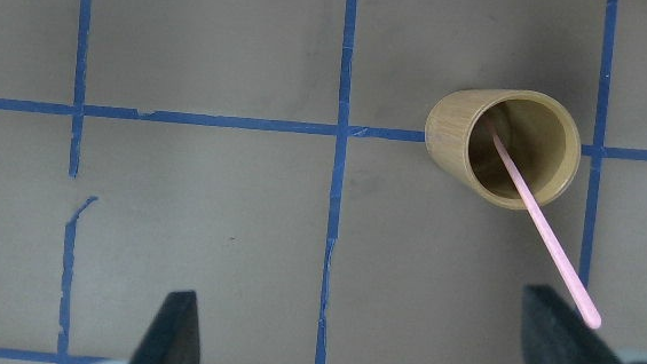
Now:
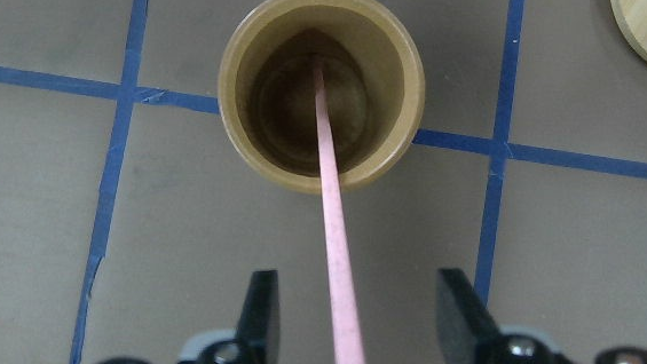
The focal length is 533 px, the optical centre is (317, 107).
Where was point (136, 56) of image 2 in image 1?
[346, 105]
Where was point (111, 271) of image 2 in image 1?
[342, 248]
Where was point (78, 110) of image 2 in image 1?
[311, 144]
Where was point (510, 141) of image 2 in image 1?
[605, 145]
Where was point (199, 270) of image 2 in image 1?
[400, 244]
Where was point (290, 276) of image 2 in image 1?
[460, 245]
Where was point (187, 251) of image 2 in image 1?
[390, 232]
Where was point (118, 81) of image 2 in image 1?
[336, 123]
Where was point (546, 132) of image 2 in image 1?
[630, 137]
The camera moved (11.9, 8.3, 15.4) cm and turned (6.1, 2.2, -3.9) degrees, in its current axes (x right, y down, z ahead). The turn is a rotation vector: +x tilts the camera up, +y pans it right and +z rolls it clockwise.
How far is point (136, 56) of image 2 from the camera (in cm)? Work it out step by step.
Match in image 1: (346, 105)
Lens distortion: small
With the camera's turn undone = (346, 105) rotated by (-6.1, -2.2, 3.9) degrees = (324, 163)
Shift in x = 324 - 136 = 188 px
Pixels from centre = 324 - 317 = 7 px
Depth = (focal length · move right - pixels from centre · move ahead) / shift = (533 · 11.9 - 7 · 15.4) / 188 = (6342.7 - 107.8) / 188 = 6234.9 / 188 = 33.2 cm
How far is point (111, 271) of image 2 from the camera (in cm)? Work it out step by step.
Match in image 1: (342, 248)
Lens distortion: small
With the camera's turn undone = (342, 248) rotated by (-6.1, -2.2, 3.9) degrees = (310, 311)
Shift in x = 310 - 111 = 199 px
Pixels from centre = 310 - 317 = -7 px
Depth = (focal length · move right - pixels from centre · move ahead) / shift = (533 · 11.9 - (-7) · 15.4) / 199 = (6342.7 - (-107.8)) / 199 = 6450.5 / 199 = 32.4 cm
